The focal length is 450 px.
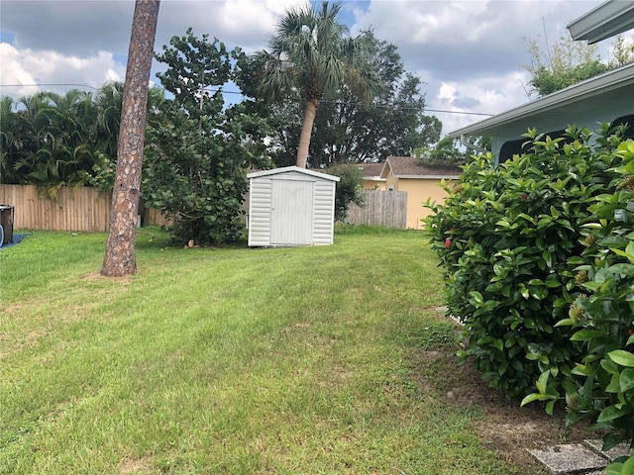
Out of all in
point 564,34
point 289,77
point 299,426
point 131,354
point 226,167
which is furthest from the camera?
point 564,34

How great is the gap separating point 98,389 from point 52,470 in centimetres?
86

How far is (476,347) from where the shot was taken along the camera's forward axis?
8.70 feet

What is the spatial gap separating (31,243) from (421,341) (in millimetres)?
10732

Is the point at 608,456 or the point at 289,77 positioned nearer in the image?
the point at 608,456

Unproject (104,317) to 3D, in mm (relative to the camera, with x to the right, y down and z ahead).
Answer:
(-2222, 834, 4676)

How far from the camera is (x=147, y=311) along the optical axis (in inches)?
190

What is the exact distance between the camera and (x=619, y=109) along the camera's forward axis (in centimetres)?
491

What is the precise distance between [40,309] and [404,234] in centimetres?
1246

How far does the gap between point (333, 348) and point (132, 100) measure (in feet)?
18.0

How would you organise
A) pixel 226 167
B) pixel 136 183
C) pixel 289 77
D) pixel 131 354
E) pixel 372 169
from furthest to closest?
pixel 372 169
pixel 289 77
pixel 226 167
pixel 136 183
pixel 131 354

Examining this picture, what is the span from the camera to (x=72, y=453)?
2184 millimetres

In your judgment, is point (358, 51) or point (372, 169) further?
point (372, 169)

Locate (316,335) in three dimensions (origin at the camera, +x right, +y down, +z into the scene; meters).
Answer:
(0.00, 0.86, 3.88)

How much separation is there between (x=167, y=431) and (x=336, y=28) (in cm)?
1407

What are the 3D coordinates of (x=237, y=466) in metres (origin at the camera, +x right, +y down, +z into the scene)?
(-0.37, 1.06, 2.07)

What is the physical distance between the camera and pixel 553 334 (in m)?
2.34

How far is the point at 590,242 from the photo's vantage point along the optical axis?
1817 mm

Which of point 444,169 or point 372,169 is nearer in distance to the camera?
point 444,169

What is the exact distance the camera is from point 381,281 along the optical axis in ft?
19.3

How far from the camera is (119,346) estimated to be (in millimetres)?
3699

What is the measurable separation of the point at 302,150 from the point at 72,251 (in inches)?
335

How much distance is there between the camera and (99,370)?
3199 millimetres
